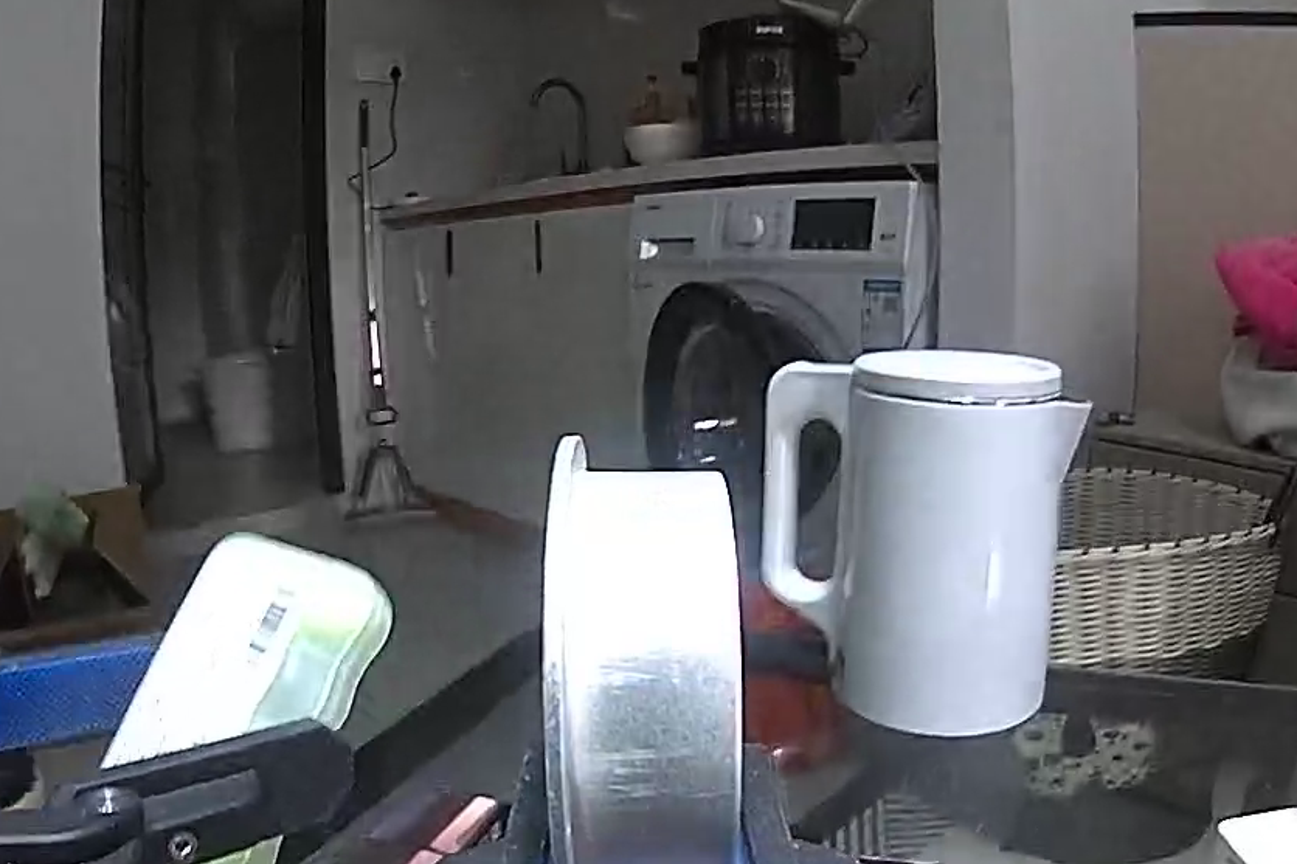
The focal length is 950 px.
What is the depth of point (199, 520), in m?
2.514
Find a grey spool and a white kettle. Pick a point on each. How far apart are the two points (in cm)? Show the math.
Grey spool: at (644, 630), depth ~ 9.6 cm
White kettle: at (954, 441), depth ~ 50.9 cm
Difference across the image ~ 18.6 cm
Depth difference = 50.9 - 9.6 = 41.3 cm
Total distance = sqrt(difference across the image**2 + depth difference**2) = sqrt(18.6**2 + 41.3**2) = 45.3 cm
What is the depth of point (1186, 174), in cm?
137.6
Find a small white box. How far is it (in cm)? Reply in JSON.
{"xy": [1274, 855], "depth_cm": 36.3}
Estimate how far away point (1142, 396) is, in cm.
154.3
